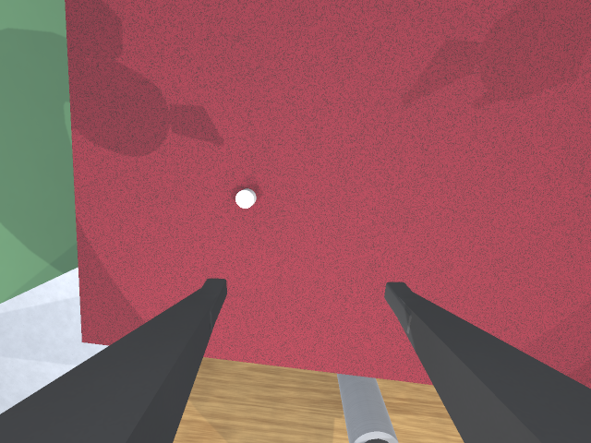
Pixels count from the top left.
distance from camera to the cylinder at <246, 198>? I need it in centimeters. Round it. About 38cm.
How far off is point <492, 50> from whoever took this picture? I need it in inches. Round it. About 14in.
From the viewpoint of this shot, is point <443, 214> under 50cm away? Yes.
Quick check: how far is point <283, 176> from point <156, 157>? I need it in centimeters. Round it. About 19cm.
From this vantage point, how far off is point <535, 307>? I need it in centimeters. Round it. About 44cm.
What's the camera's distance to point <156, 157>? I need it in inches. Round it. About 16in.
